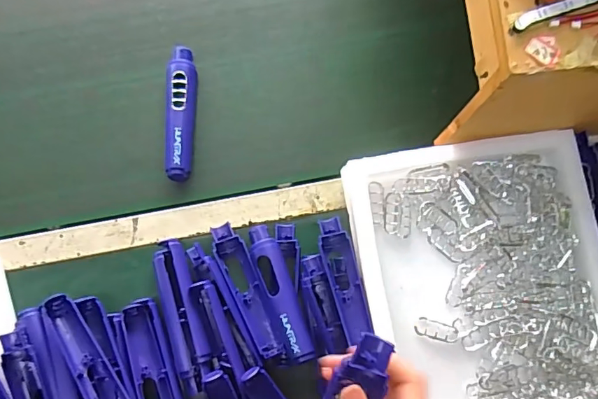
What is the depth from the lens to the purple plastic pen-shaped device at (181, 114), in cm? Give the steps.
Edges: (183, 46), (178, 182)
Real size parallel to the image plane ≈ 17.3 cm
Size in the image = √((183 - 178)² + (182 - 46)²) = 136 px
Focal length ≈ 480 px
Depth = focal length · real size / size in the image = 480 · 17.3 / 136 = 61.1 cm
